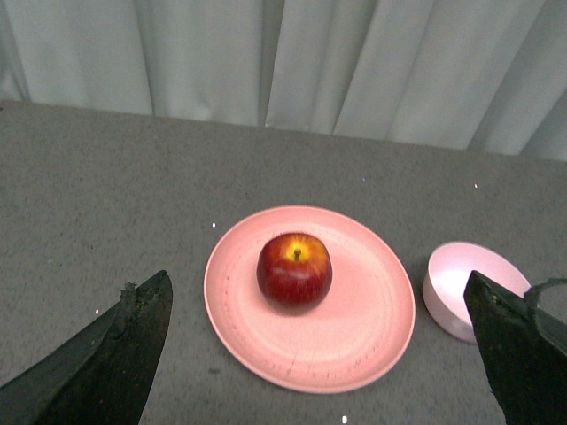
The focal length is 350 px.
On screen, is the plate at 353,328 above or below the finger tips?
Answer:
In the image, the plate at 353,328 is below the finger tips.
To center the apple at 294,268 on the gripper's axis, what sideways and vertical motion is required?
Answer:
You'd move 1 mm right and 142 mm down.
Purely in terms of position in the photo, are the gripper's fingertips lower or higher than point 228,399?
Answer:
The gripper's fingertips are higher in the photo.
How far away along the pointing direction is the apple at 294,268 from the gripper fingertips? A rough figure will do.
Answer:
About 187 mm, forward only.
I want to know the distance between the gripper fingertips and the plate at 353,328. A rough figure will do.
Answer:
The gap is 300 mm.
